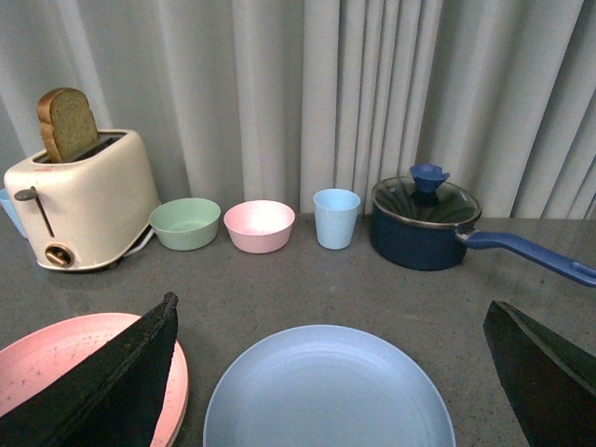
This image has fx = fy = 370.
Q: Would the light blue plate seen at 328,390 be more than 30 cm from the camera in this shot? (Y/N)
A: Y
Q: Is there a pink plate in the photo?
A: Yes, there is.
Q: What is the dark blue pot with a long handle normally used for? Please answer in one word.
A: Cooking
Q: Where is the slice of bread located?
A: The slice of bread is in the cream-coloured toaster.
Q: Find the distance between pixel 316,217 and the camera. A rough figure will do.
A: 60 cm
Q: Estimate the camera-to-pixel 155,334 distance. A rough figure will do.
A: 8 cm
